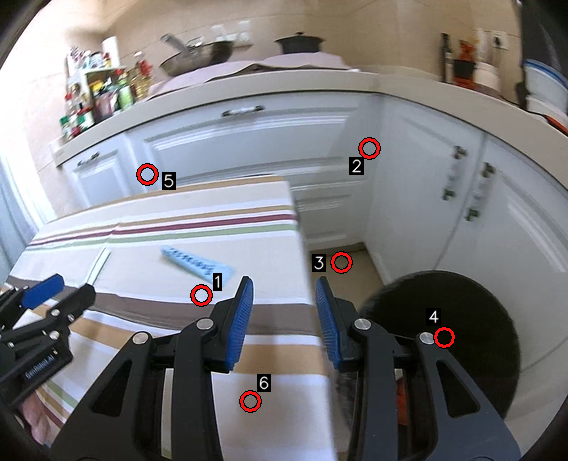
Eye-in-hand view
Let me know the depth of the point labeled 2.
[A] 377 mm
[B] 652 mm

B

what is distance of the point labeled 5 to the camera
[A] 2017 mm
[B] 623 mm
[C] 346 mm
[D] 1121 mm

B

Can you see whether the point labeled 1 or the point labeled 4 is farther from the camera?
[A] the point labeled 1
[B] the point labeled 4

B

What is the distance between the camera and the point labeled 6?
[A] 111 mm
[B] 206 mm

A

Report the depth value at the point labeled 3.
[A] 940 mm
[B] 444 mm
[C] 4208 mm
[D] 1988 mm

A

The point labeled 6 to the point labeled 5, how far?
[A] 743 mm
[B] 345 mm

A

